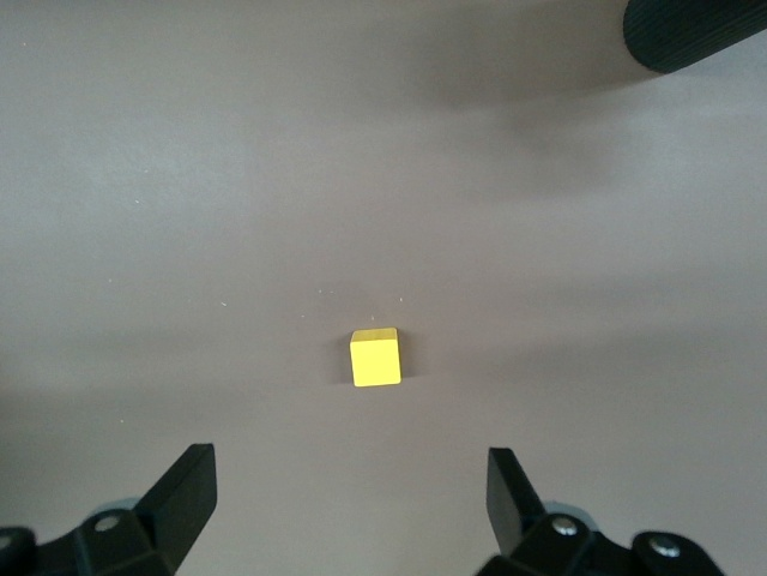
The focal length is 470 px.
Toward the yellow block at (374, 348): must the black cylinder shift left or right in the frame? left
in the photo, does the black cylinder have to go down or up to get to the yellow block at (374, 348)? down
